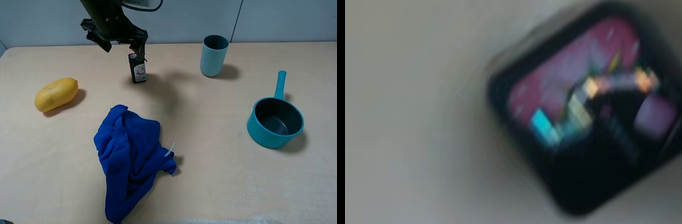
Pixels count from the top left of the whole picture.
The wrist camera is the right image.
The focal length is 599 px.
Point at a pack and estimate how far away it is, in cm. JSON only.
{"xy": [593, 103], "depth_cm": 15.0}
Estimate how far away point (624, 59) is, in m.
0.15
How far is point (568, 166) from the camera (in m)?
0.15
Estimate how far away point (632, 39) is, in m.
0.15
